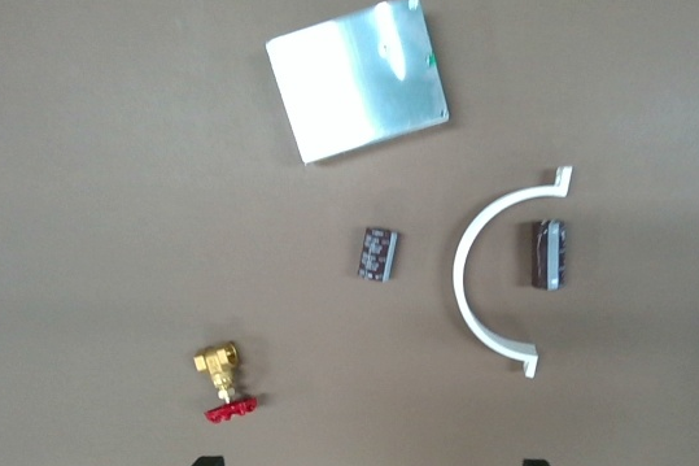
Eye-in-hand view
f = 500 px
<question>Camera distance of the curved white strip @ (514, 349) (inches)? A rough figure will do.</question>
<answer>Looking through the camera, the curved white strip @ (514, 349) is about 19 inches away.</answer>
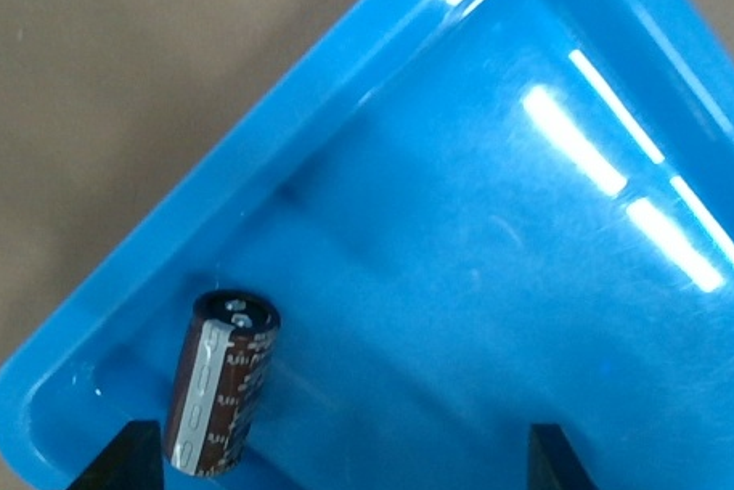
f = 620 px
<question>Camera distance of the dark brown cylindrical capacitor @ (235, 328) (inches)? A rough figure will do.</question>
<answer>Looking through the camera, the dark brown cylindrical capacitor @ (235, 328) is about 8 inches away.</answer>
